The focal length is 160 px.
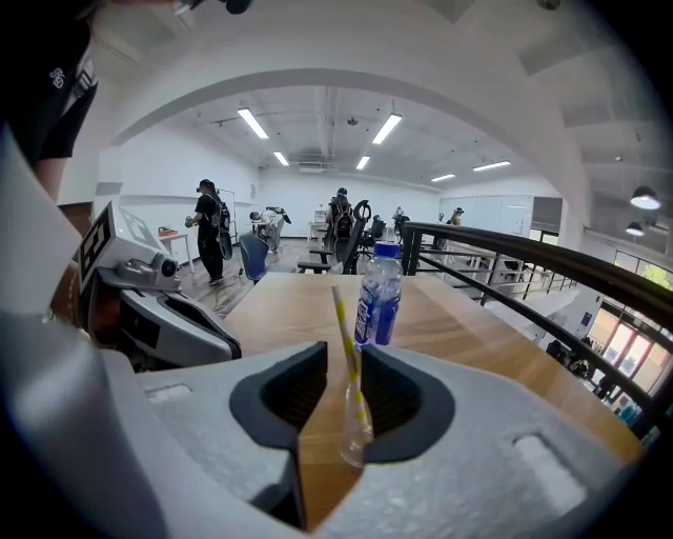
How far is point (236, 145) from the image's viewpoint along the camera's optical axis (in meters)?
3.52

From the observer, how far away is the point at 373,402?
0.291 feet

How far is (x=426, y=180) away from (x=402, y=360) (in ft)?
23.28

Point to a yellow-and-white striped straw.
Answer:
[345,337]

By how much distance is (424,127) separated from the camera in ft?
8.44

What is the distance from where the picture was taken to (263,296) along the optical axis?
0.48 metres

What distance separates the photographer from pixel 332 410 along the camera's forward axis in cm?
18.7

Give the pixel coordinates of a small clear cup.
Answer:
[355, 426]

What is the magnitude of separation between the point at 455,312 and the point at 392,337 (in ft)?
0.86

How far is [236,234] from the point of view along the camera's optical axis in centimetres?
455.3

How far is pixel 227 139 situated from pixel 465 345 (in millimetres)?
5622

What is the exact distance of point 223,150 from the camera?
3.23m

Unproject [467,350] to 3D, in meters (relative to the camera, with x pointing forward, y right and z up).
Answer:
(0.283, 0.293, -0.190)

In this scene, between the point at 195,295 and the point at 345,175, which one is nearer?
the point at 195,295

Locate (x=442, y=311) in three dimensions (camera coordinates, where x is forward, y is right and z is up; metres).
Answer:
(0.442, 0.323, -0.139)

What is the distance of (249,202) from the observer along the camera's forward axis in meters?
5.08

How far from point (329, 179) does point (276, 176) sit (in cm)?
207.6

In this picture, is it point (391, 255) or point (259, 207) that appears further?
point (259, 207)

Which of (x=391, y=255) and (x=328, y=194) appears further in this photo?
(x=328, y=194)
